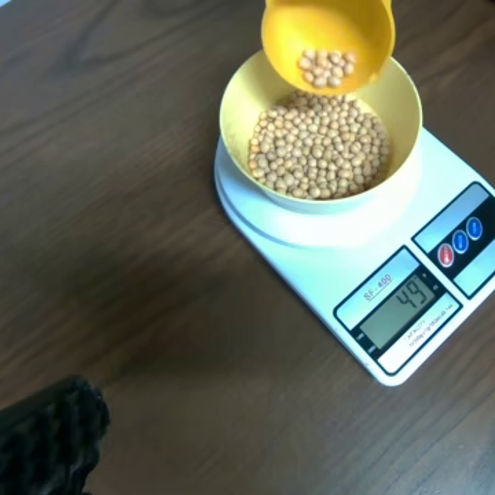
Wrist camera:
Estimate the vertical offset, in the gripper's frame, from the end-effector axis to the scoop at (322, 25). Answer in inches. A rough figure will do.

Up by 3 inches

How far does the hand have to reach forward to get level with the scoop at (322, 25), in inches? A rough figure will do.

About 7 inches

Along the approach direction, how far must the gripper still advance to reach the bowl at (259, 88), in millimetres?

About 237 millimetres

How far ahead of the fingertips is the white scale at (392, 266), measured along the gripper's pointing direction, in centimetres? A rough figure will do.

About 19 centimetres

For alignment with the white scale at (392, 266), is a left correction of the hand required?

No

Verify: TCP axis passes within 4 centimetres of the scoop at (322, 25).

No

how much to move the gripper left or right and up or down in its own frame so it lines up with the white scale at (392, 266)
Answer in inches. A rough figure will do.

Right by 2 inches / down by 3 inches

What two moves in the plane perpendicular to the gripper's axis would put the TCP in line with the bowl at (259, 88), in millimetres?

Left by 37 millimetres / up by 38 millimetres

